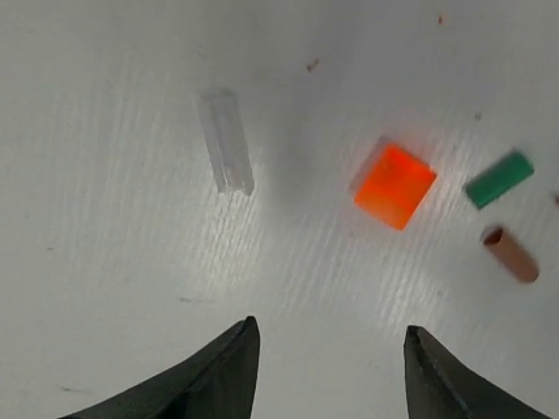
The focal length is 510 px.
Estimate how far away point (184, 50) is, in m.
0.21
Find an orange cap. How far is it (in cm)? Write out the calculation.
Location: (395, 183)
Endpoints: (374, 217), (414, 156)
Span in pixels = sqrt((414 - 374)^2 + (217 - 156)^2) = 73 px
True span ≈ 3.3 cm
Distance = focal length * true span / span in pixels = 510 * 3.3 / 73 = 23.1 cm
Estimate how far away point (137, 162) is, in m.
0.23
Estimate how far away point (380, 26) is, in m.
0.21
